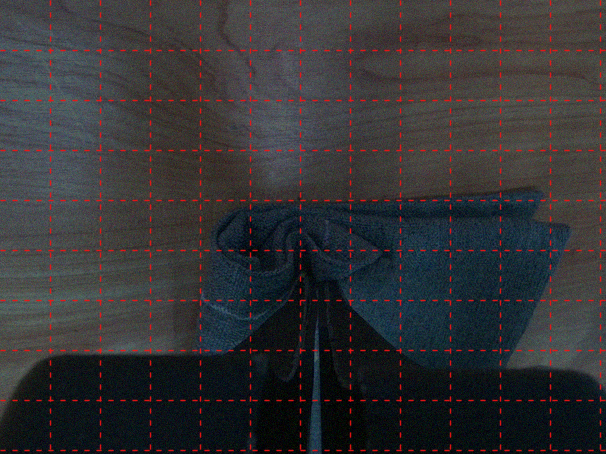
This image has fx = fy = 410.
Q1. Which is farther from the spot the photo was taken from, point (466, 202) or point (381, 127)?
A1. point (466, 202)

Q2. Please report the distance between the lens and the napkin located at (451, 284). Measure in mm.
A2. 175

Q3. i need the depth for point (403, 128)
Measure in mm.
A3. 149

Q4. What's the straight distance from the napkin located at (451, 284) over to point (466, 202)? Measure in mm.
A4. 36

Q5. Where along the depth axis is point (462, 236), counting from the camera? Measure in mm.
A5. 164

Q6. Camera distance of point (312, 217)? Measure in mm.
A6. 151

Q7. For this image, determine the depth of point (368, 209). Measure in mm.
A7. 158

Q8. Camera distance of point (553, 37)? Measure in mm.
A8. 148

